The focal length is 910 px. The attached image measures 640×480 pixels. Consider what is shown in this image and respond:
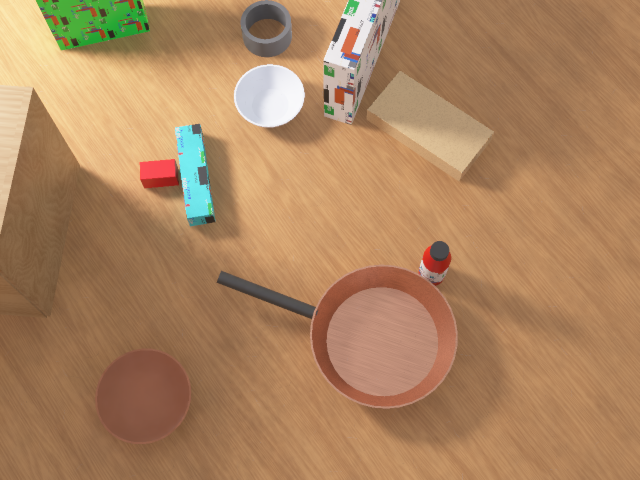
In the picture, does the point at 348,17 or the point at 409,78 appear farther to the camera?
the point at 409,78

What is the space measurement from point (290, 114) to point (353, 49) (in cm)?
21.2

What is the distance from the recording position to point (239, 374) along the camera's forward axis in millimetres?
1507

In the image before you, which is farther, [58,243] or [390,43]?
[390,43]

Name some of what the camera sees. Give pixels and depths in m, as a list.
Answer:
- box (429, 125): 1.620 m
- bottle (435, 262): 1.465 m

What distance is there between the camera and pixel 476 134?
5.293ft

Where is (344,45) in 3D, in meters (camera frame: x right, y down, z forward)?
(0.040, -0.319, 1.498)

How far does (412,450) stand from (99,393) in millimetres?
509

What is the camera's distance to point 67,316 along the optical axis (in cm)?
154.4

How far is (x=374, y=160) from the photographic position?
1.640m

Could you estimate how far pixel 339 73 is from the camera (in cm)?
151.0

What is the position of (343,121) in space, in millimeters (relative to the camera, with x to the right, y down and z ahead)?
(43, -216, 1662)

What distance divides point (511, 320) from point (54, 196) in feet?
2.595

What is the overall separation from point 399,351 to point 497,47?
619 mm

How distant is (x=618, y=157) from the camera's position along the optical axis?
1638mm

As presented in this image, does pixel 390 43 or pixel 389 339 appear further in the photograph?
pixel 390 43

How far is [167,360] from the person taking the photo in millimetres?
1484

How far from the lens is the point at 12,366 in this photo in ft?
4.969
